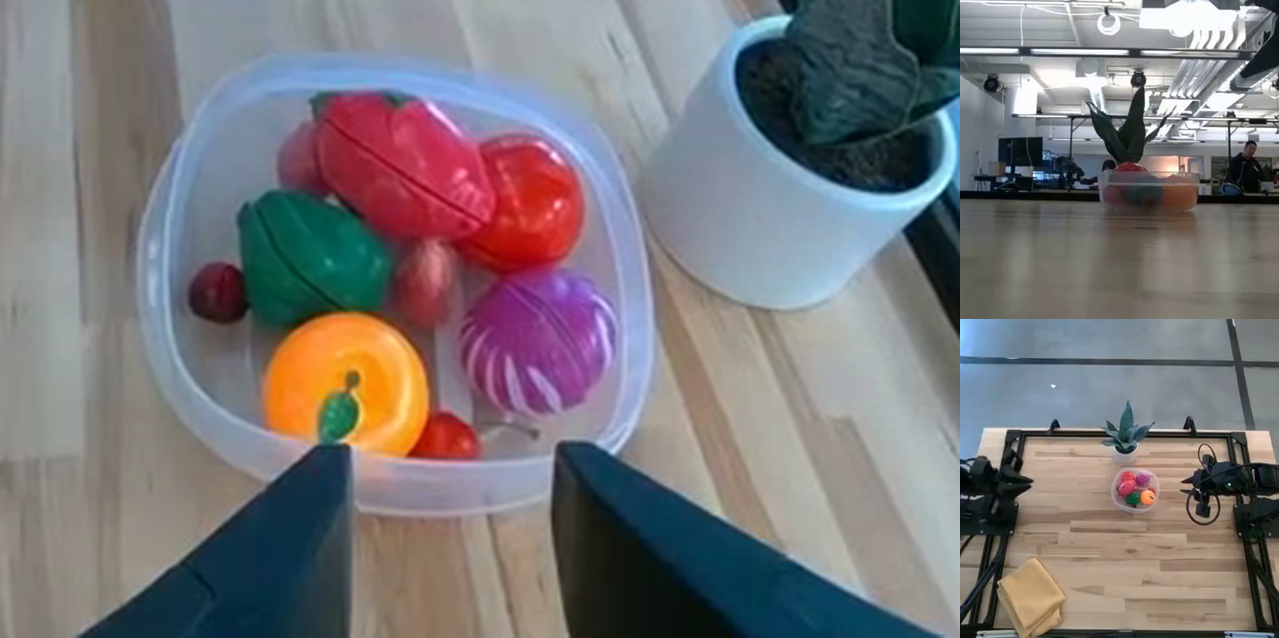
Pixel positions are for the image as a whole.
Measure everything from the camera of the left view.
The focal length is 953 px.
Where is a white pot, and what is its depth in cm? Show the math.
Position in the image: (798, 187)
Edges: (685, 109), (888, 241)
Span in the image = √((888 - 685)² + (241 - 109)²) = 242 px
Actual span ≈ 9.2 cm
Distance = focal length · actual span / span in the image = 953 · 9.2 / 242 = 36.2 cm
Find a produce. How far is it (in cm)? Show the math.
Position in the image: (412, 263)
Edges: (426, 240), (426, 327)
Span in the image = 327 - 240 = 87 px
Actual span ≈ 3.1 cm
Distance = focal length · actual span / span in the image = 953 · 3.1 / 87 = 34.0 cm
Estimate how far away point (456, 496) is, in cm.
30.1
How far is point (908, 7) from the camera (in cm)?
28.9
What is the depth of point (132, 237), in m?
0.36
